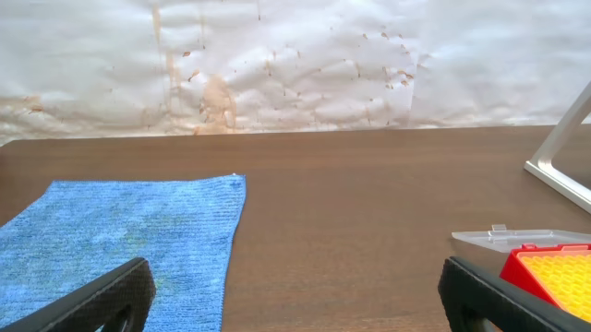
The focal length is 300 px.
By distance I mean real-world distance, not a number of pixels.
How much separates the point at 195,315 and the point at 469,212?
0.350 m

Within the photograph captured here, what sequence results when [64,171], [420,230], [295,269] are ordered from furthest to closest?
[64,171] > [420,230] > [295,269]

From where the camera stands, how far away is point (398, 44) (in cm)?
55.7

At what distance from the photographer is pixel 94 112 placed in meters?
0.588

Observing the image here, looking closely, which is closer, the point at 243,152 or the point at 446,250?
the point at 446,250

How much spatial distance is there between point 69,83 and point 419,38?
66.2 centimetres

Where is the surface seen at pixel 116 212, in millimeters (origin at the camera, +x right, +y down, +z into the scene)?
(-227, 60, 392)

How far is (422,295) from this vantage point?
0.284 metres

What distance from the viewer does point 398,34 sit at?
0.548m

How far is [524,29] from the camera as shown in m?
0.556

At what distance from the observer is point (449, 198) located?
0.416 metres

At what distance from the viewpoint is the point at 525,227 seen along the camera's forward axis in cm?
36.4

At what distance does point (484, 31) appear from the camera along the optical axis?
0.554 meters

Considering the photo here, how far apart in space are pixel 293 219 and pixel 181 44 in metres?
0.384

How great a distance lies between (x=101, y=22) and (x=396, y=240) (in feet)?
1.931

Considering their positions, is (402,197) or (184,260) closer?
(184,260)

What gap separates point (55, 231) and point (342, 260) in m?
0.346

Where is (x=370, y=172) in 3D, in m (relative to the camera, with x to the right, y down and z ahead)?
(0.130, 0.009, 0.479)

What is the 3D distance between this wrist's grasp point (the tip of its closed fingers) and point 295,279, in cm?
21.9

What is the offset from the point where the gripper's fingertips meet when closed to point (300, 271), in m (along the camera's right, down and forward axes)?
(0.012, 0.073, 0.214)

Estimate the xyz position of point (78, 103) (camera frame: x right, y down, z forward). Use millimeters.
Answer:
(-411, -124, 578)

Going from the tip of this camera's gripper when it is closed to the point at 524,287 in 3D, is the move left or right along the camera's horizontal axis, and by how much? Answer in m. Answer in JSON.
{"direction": "right", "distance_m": 0.203}

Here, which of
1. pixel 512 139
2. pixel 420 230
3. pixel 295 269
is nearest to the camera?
pixel 295 269

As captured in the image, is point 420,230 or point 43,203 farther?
point 43,203

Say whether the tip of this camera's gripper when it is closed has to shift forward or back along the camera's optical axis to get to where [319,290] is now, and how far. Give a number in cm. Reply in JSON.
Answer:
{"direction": "forward", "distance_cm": 19.4}

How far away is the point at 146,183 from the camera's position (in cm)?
45.4

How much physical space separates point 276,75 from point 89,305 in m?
0.544
